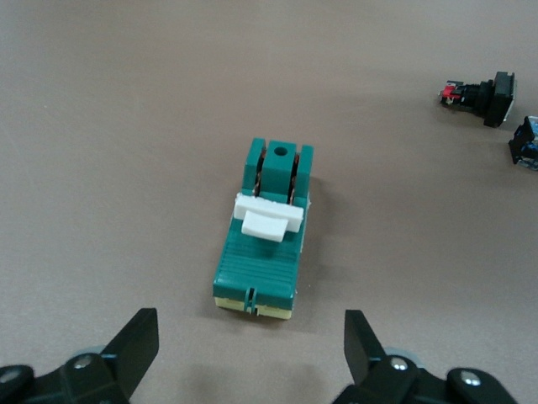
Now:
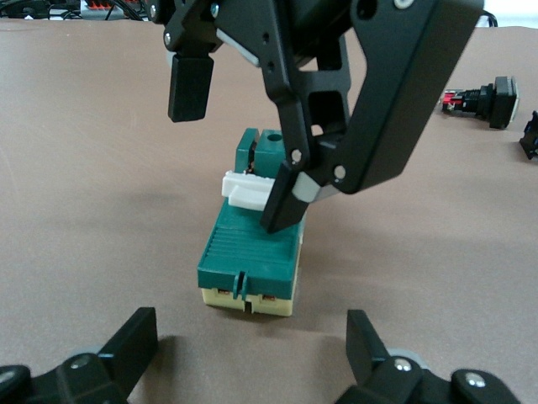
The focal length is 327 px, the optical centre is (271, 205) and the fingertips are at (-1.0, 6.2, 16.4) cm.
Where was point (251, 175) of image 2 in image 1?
[261, 199]
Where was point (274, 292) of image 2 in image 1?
[278, 304]
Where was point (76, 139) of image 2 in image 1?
[80, 123]
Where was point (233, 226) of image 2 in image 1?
[243, 242]
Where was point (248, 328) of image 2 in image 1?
[253, 329]
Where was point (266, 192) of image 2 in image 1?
[276, 219]
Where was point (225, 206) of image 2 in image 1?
[236, 223]
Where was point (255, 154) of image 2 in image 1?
[262, 168]
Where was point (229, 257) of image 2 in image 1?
[240, 272]
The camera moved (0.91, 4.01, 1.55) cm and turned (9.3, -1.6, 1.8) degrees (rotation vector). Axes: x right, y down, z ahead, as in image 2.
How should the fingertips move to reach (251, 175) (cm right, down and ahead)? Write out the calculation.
In image 1: (261, 199)
Lens distortion: small
With the camera's turn undone = (261, 199) rotated by (-9.3, 1.6, -1.8) degrees = (271, 253)
Disparity in y = 253 - 175 = 78 px
Pixels from centre = 253 - 205 = 48 px
Depth = (focal length * move down - pixels from centre * move ahead) / disparity = (327 * 4.01 - 48 * 1.55) / 78 = (1311.27 - 74.4) / 78 = 1236.87 / 78 = 15.9 cm
Right of the camera = (x - centre x) * depth / focal length = (251 - 271) * 15.9 / 327 = -1.0 cm
Down from the camera = (y - centre y) * depth / focal length = (175 - 205) * 15.9 / 327 = -1.5 cm
Offset = (right, down, depth) - fingertips = (-1.0, -1.5, 15.9) - (-1.0, 6.2, 16.4) = (0.0, -7.7, -0.5) cm
Between the fingers? no
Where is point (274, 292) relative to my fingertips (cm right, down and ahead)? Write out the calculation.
In image 1: (278, 304)
Lens distortion: small
With the camera's turn undone = (278, 304) rotated by (-9.3, 1.6, -1.8) degrees = (292, 365)
Disparity in y = 365 - 292 = 73 px
Pixels from centre = 365 - 205 = 160 px
Depth = (focal length * move down - pixels from centre * move ahead) / disparity = (327 * 4.01 - 160 * 1.55) / 73 = (1311.27 - 248) / 73 = 1063.27 / 73 = 14.6 cm
Right of the camera = (x - centre x) * depth / focal length = (274 - 271) * 14.6 / 327 = 0.1 cm
Down from the camera = (y - centre y) * depth / focal length = (292 - 205) * 14.6 / 327 = 3.9 cm
Offset = (right, down, depth) - fingertips = (0.1, 3.9, 14.6) - (-1.0, 6.2, 16.4) = (1.1, -2.3, -1.8) cm
Between the fingers? no
